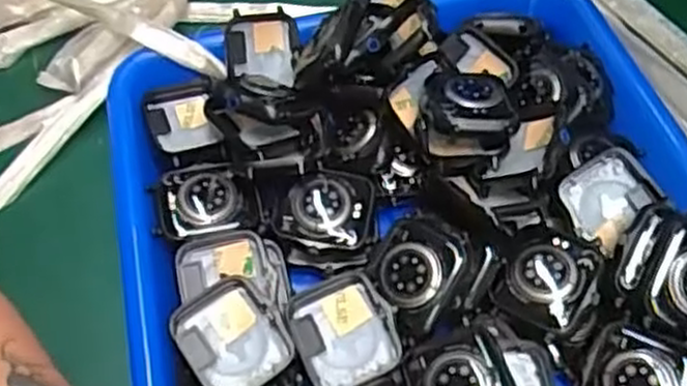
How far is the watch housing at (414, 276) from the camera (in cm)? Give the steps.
Edges: (467, 237), (398, 327)
Physical span: about 4.5 cm
Apparent span = sqrt((467 - 398)^2 + (327 - 237)^2) = 113 px
Focal length: about 790 px
Depth = focal length * physical span / apparent span = 790 * 4.5 / 113 = 31.5 cm
